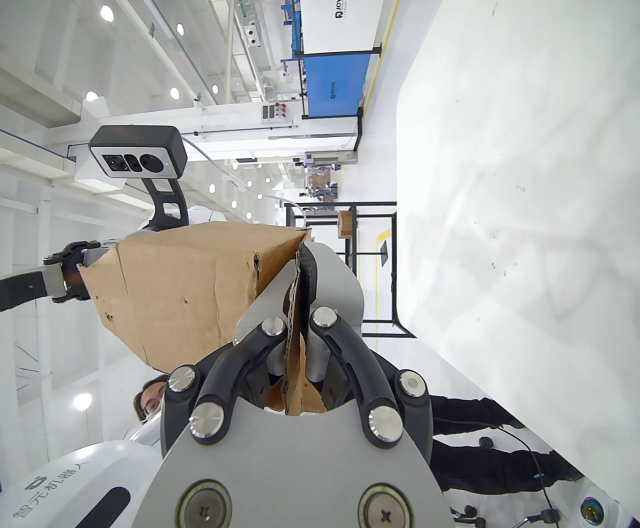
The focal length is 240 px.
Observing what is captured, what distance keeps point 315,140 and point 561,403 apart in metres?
4.103

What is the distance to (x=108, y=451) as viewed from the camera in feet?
0.835

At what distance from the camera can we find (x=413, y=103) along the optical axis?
50.5 cm

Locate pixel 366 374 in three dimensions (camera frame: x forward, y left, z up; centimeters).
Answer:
(6.8, -1.5, -3.4)

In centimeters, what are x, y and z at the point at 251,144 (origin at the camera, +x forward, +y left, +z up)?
(355.6, 92.5, 166.9)

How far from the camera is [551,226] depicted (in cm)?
20.9

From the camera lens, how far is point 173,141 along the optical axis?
18.6 cm

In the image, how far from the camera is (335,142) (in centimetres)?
397.2

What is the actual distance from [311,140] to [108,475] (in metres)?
4.124

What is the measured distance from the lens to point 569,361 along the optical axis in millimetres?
191

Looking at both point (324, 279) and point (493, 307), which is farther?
point (493, 307)

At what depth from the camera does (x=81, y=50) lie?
8.598 ft

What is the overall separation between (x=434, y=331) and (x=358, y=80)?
3.901m

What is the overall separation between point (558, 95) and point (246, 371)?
32.0 cm

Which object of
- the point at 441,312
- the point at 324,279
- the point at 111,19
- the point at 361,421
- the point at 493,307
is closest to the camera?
the point at 361,421

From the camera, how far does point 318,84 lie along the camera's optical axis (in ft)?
10.803

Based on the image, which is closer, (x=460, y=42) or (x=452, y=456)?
(x=460, y=42)

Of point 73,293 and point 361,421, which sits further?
point 73,293

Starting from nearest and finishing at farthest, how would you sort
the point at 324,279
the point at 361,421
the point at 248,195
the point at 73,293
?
the point at 361,421 < the point at 324,279 < the point at 73,293 < the point at 248,195

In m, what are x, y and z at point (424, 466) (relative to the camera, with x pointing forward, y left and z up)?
(0.050, -0.024, -0.046)

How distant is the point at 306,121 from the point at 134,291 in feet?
13.629

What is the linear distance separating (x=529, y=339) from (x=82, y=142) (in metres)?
4.142

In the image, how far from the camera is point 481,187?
303 mm
